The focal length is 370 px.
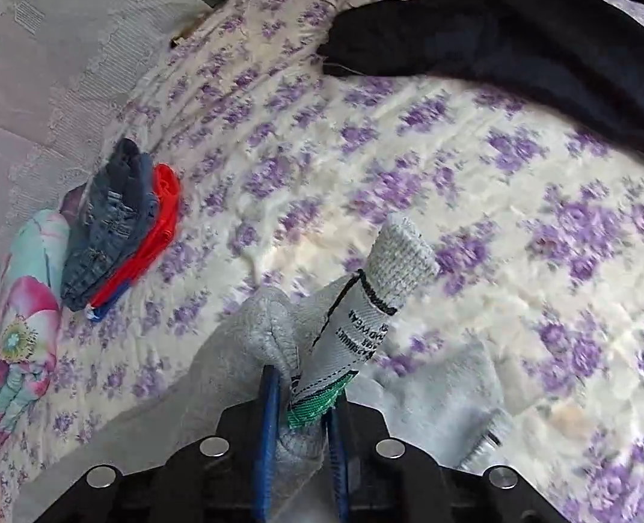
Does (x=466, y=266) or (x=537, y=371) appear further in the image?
(x=466, y=266)

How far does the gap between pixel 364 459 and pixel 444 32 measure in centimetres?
41.9

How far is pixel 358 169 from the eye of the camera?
342 millimetres

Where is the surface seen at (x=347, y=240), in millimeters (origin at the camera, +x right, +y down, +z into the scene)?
(22, -18, 309)

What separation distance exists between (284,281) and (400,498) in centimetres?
27.2

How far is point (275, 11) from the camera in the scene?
1.720 ft

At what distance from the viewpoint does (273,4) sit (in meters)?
0.526

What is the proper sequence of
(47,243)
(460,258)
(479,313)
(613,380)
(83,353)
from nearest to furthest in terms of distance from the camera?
(613,380) → (479,313) → (460,258) → (83,353) → (47,243)

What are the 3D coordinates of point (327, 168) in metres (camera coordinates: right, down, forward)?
(0.006, -0.094, 0.365)

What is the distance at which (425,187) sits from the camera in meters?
0.290

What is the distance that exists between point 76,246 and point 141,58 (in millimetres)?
386

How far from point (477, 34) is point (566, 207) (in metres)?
0.244

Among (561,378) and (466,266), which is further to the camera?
(466,266)

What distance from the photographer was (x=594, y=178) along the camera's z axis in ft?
0.681

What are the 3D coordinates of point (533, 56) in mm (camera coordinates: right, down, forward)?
(208, -203, 278)

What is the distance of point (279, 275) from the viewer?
332 mm

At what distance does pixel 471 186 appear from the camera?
26.5 cm

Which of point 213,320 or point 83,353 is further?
point 83,353

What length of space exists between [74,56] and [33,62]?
10.0 cm

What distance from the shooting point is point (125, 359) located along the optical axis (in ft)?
1.342

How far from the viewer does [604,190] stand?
0.654 ft

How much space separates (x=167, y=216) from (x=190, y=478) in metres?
0.480

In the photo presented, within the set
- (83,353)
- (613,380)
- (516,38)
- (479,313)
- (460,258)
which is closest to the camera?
(613,380)
